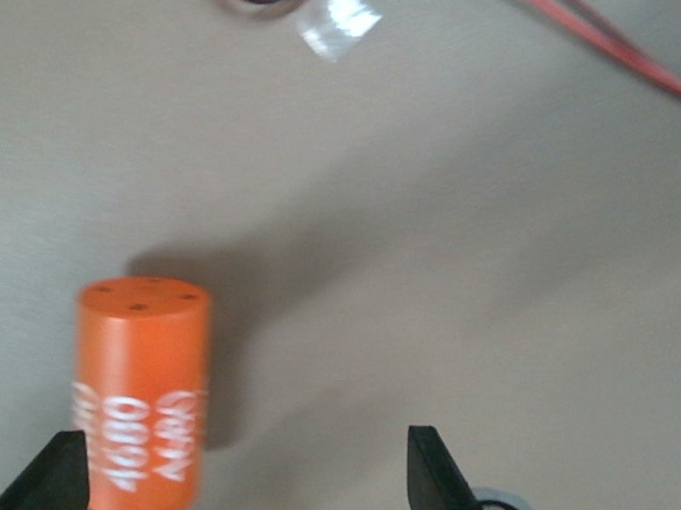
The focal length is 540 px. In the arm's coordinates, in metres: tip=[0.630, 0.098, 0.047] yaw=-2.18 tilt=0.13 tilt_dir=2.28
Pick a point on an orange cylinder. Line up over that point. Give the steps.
Orange cylinder: pixel (142, 366)
Going straight down, the gripper lands at: (263, 358)
Error right in the picture ≈ -0.037 m
Error up in the picture ≈ 0.016 m
Picture right, in the arm's axes = (cos(yaw), sin(yaw)) = (cos(-2.18), sin(-2.18)) = (-0.572, -0.820)
Picture up, in the arm's axes = (-sin(yaw), cos(yaw)) = (0.820, -0.572)
Move = error right · picture right + error up · picture up = -0.037 · (-0.572, -0.820) + 0.016 · (0.820, -0.572) = (0.034, 0.021) m
New position = tip + move = (0.630, 0.098) + (0.034, 0.021) = (0.664, 0.119) m
Distance to move = √(0.034² + 0.021²) = 0.040 m
Lined up already (within 0.02 m)? 0.040 ≥ 0.02, so no
